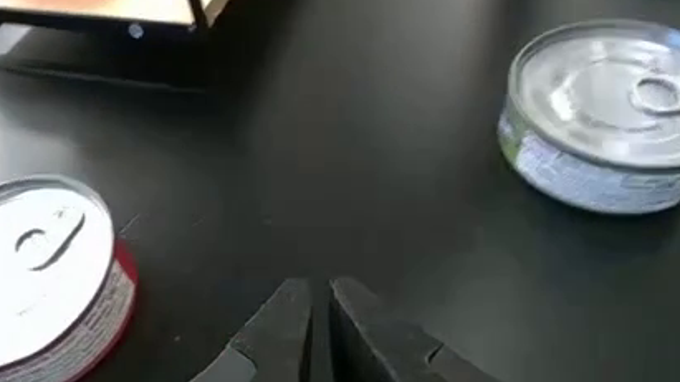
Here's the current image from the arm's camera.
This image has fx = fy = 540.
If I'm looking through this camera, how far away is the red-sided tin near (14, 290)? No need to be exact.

Approximately 18 cm

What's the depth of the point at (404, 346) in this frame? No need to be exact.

Approximately 8 cm

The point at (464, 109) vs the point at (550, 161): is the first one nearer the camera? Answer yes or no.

No

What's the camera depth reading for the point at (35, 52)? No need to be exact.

Approximately 32 cm

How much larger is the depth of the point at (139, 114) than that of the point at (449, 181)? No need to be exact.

Approximately 4 cm

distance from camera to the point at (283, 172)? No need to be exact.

Approximately 25 cm

